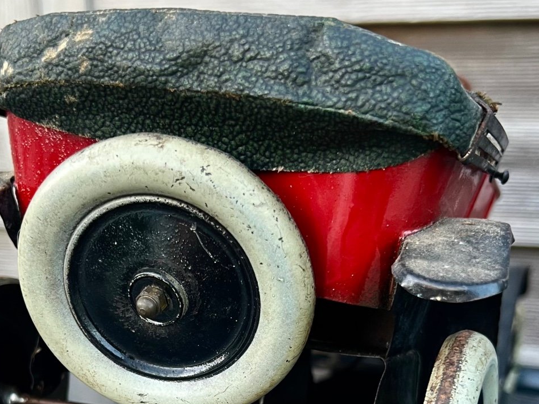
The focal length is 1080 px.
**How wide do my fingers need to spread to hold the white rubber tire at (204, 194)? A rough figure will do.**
2 inches

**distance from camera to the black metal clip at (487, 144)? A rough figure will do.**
8 inches

